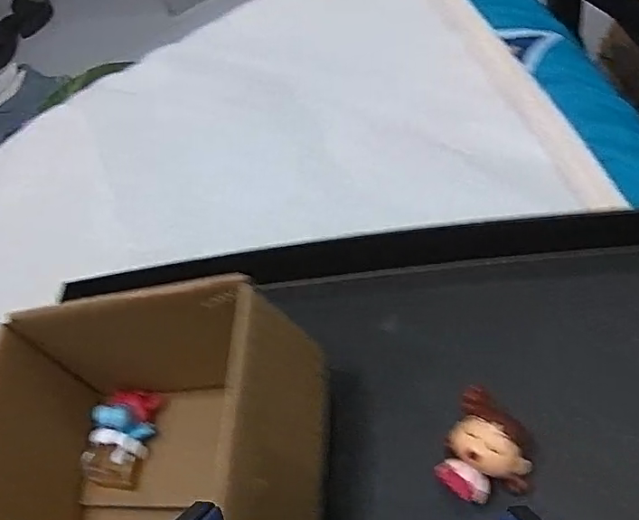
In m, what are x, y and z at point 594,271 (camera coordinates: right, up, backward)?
(0.142, -0.003, -0.329)

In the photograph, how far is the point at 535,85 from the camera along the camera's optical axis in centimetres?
40.5

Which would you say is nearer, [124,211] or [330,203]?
[330,203]

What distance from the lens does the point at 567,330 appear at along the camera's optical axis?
0.318 metres

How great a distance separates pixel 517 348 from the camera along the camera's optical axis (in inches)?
12.70

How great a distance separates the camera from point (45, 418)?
345 mm

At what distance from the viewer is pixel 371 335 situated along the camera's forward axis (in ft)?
1.170

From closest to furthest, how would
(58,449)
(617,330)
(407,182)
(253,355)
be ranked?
(253,355), (617,330), (58,449), (407,182)

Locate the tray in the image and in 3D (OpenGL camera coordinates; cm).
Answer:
(612, 337), at (14.4, -3.5, -30.7)

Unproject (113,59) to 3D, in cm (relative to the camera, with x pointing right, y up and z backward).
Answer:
(-47.7, 47.5, -147.1)

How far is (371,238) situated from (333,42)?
0.219 metres

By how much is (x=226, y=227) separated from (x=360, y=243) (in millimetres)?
119

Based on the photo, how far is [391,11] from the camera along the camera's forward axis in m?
0.498

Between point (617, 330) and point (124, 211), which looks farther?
point (124, 211)

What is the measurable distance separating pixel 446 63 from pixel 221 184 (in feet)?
0.572

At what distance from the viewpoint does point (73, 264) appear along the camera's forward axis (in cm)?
47.8

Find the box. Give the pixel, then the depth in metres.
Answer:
[268,410], 0.276 metres

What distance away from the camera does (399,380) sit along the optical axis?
336 mm

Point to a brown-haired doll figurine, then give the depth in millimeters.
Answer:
(485, 446), 275 millimeters

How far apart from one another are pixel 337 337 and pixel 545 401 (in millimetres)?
117
